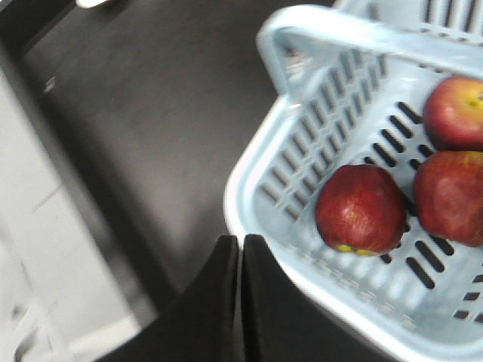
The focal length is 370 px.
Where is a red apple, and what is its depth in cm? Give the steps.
Position in the image: (359, 207)
Opposite edges: (315, 210), (404, 210)
Span in pixels = 404 - 315 = 89 px
Real span ~ 7.9 cm
Distance = focal length * real span / span in pixels = 370 * 7.9 / 89 = 32.8 cm
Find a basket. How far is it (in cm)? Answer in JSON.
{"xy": [355, 75], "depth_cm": 33.7}
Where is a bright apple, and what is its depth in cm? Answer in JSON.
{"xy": [453, 107], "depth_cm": 34.0}
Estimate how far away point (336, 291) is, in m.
0.25
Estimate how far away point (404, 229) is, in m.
0.35
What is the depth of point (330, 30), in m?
0.21
